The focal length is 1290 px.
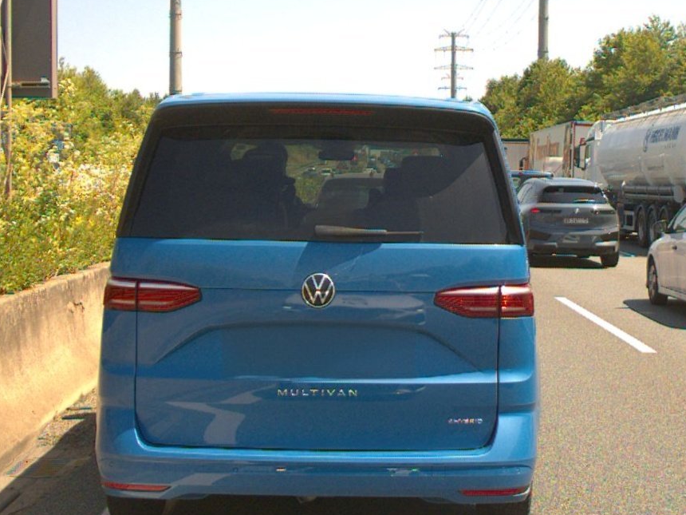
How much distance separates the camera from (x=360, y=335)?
5.07 m

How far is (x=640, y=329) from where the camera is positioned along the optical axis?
1387 centimetres

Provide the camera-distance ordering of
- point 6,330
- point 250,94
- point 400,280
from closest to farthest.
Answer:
1. point 400,280
2. point 250,94
3. point 6,330

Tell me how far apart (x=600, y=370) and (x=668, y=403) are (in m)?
1.59

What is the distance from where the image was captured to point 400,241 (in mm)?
5008

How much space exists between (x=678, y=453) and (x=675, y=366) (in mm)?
3727

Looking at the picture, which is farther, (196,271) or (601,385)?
(601,385)

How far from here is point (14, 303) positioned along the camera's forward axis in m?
7.98

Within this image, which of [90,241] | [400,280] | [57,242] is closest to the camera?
[400,280]

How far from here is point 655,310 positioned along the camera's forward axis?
1612cm

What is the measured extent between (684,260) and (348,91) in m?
10.8

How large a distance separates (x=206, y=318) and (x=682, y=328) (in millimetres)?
10247

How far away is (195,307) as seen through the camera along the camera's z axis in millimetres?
5055

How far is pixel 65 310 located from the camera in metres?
9.20

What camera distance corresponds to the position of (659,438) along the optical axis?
792 cm

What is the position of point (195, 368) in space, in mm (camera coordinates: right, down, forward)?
(-571, 409, 5054)

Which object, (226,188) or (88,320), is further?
(88,320)

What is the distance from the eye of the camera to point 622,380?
402 inches

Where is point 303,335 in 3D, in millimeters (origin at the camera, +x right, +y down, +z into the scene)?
(-154, 289, 5086)

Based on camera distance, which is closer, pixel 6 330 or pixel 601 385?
pixel 6 330

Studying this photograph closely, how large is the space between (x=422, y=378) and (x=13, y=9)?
23.1ft

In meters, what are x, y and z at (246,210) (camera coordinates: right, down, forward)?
(-0.38, -0.18, 5.13)

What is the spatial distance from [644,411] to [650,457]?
5.28 feet
